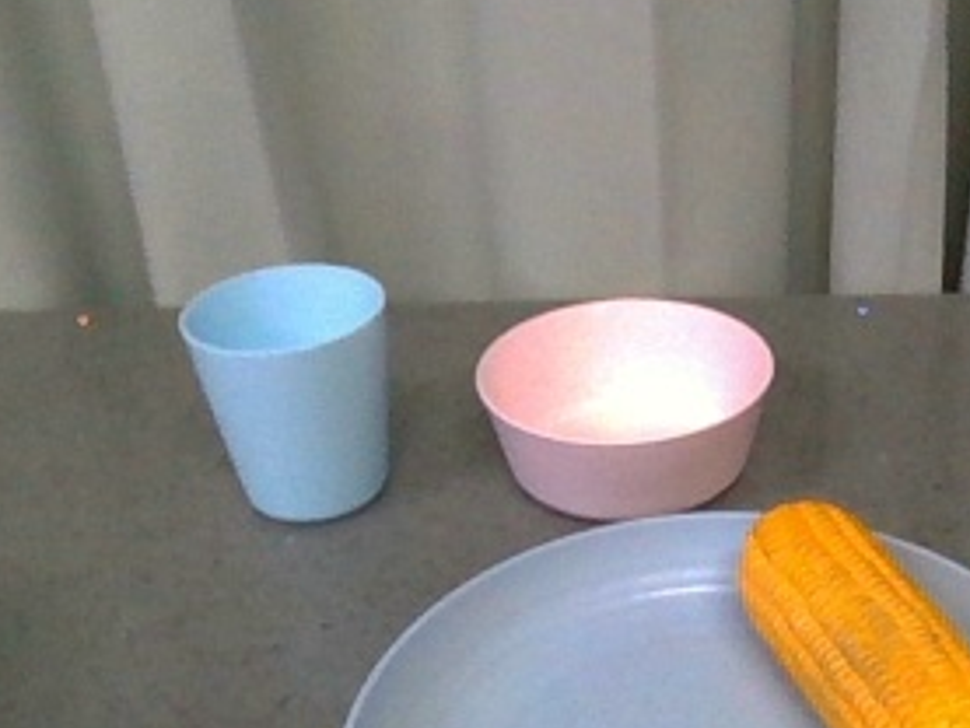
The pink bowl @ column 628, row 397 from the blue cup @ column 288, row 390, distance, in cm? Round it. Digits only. 16
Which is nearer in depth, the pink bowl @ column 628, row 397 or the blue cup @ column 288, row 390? blue cup
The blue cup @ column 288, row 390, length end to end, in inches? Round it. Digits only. 4
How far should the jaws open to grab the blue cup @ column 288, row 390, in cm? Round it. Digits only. 7
